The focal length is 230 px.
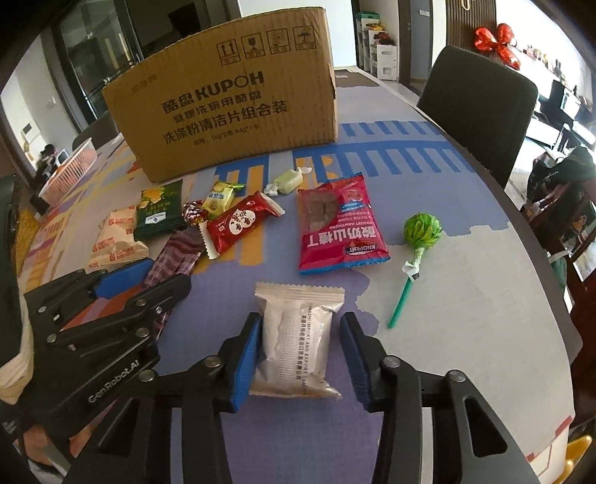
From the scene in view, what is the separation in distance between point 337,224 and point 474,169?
7.16 inches

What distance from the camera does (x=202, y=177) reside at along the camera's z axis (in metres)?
0.227

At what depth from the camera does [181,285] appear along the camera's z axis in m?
0.139

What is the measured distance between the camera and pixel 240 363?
77 millimetres

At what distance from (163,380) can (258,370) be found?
0.046 m

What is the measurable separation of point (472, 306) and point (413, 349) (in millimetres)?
52

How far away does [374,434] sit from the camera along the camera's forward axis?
0.088 metres

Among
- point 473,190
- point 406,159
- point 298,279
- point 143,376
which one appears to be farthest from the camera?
point 406,159

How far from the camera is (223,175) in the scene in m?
0.221

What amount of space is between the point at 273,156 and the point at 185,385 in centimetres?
22.2

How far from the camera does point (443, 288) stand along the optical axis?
0.415 feet

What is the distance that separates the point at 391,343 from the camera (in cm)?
11.5

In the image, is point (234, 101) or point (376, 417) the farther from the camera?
point (234, 101)

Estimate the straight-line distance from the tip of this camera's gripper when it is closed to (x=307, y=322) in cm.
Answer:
2.4

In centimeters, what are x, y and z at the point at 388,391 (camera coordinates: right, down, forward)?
(2.9, 4.6, 6.4)

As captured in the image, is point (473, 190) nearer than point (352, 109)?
Yes

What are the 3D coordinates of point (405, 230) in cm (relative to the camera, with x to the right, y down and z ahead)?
(6.8, -1.7, 14.1)

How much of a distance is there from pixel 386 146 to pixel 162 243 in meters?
0.244

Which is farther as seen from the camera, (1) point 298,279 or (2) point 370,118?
(2) point 370,118

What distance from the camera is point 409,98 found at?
79.81 inches

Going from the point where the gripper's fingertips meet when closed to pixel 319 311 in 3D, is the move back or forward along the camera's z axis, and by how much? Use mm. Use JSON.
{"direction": "back", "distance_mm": 19}

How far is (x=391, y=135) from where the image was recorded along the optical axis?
227 mm

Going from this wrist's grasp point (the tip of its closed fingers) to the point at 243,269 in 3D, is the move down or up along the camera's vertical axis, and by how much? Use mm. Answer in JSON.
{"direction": "up", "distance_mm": 27}

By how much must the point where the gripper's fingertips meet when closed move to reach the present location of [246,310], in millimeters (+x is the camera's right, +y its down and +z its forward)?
(-36, -3, 9)

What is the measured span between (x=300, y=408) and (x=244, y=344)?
2.01 inches

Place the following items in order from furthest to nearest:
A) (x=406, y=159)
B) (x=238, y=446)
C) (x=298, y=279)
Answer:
(x=406, y=159) > (x=298, y=279) > (x=238, y=446)

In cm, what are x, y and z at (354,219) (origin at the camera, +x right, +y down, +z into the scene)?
(3.4, -2.4, 14.4)
